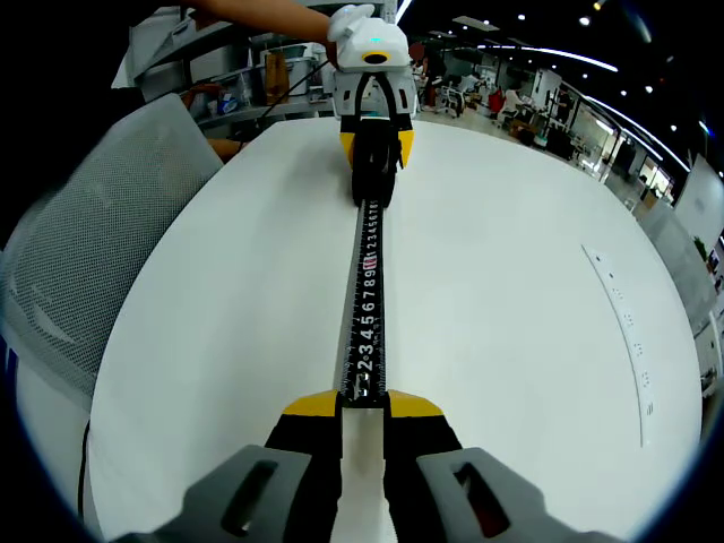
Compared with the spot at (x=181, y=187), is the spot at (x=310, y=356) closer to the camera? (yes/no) Yes
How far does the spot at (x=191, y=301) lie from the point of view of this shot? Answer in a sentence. The spot at (x=191, y=301) sits 16.9 cm from the camera.
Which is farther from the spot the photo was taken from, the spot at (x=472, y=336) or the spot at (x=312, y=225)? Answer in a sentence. Given the spot at (x=472, y=336) and the spot at (x=312, y=225), the farther one from the lens is the spot at (x=312, y=225).
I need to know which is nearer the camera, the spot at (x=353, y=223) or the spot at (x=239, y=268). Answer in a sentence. Of the spot at (x=353, y=223) and the spot at (x=239, y=268), the one in front from the camera's view is the spot at (x=239, y=268).
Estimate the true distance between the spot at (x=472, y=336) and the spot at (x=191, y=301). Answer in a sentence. A string stretched from the spot at (x=472, y=336) to the spot at (x=191, y=301) would measure 23.3 cm.
